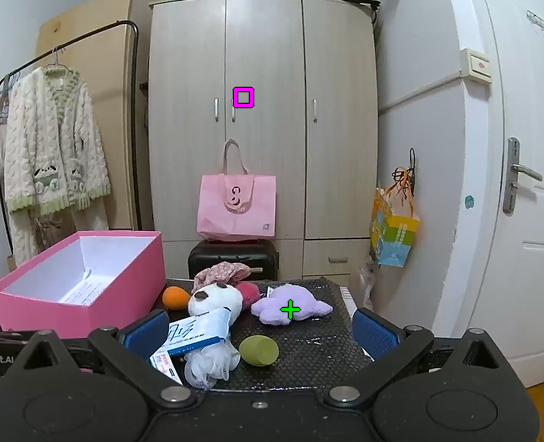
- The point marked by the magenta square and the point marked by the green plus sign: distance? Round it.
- 101 centimetres
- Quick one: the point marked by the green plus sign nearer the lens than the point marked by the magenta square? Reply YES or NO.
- YES
